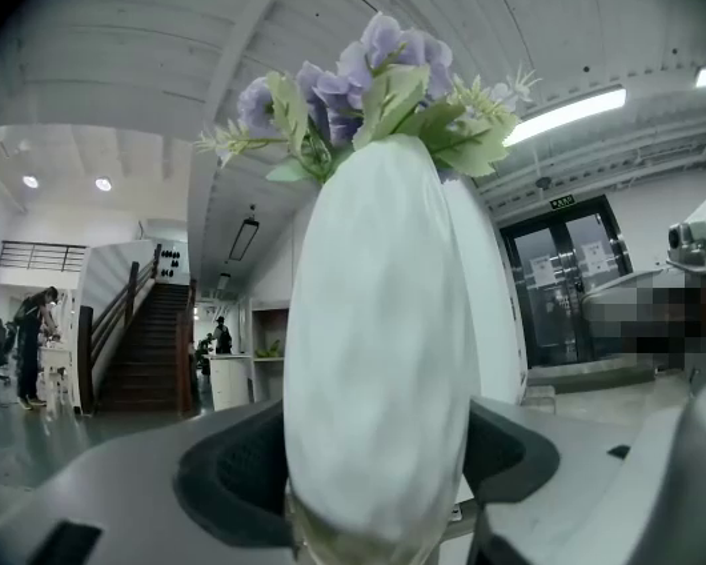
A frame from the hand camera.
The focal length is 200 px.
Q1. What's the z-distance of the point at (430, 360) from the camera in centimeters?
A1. approx. 5.1 centimetres

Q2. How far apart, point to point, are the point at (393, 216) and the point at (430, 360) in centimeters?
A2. approx. 4.5 centimetres

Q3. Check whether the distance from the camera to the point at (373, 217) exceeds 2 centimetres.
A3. yes

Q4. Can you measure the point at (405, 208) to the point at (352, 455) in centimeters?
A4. approx. 7.6 centimetres

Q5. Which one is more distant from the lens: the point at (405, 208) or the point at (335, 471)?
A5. the point at (405, 208)

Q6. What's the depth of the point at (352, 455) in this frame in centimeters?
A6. approx. 4.3 centimetres

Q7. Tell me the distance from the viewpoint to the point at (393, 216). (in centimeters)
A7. approx. 6.2 centimetres

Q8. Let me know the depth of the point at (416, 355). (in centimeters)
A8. approx. 5.0 centimetres

